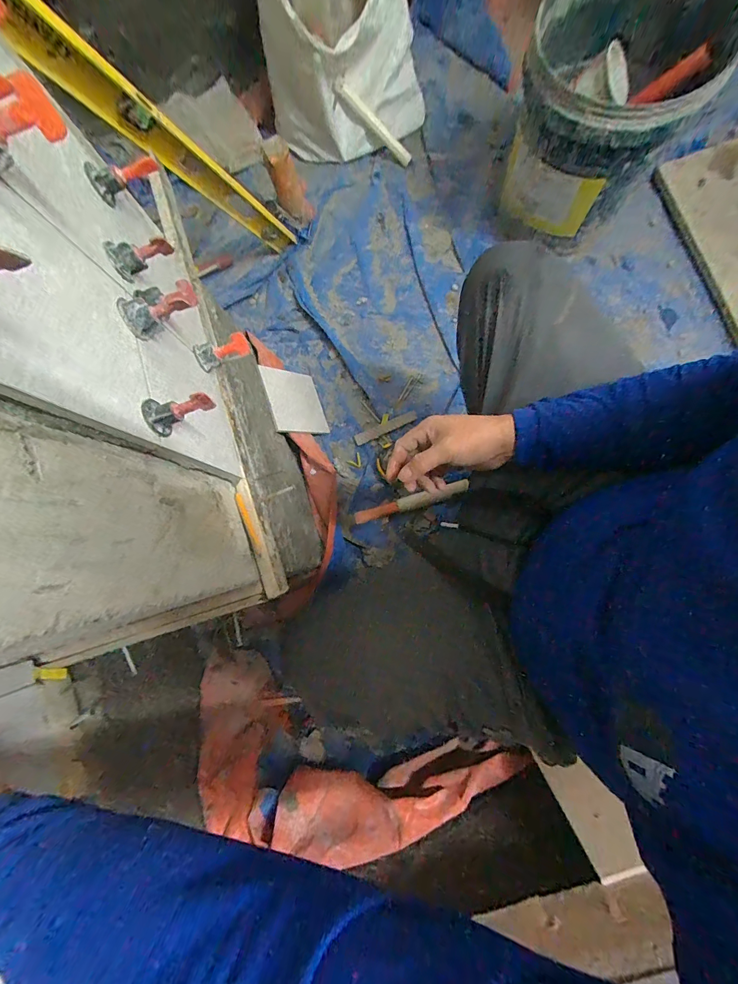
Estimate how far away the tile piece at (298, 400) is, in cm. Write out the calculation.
Edges: (258, 366), (329, 432)
Real size ≈ 21.5 cm
Apparent size = √((329 - 258)² + (432 - 366)²) = 97 px
Focal length ≈ 360 px
Distance = focal length · real size / apparent size = 360 · 21.5 / 97 = 79.8 cm
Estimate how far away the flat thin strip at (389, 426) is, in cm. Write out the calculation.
Edges: (354, 442), (416, 413)
Real size ≈ 15.7 cm
Apparent size = √((416 - 354)² + (442 - 413)²) = 68 px
Distance = focal length · real size / apparent size = 360 · 15.7 / 68 = 83.1 cm
